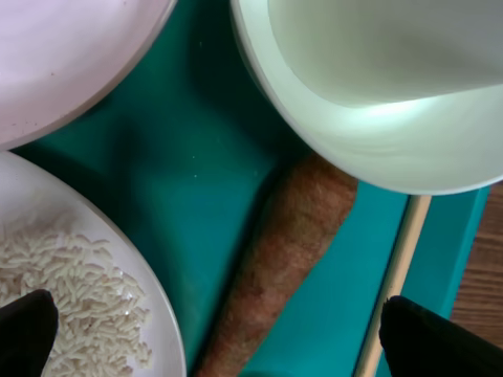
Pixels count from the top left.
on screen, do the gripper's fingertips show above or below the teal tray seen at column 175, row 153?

In the frame, the gripper's fingertips are below the teal tray seen at column 175, row 153.

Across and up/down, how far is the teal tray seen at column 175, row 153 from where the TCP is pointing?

Move 1.5cm left and 3.0cm up to align with the teal tray seen at column 175, row 153.

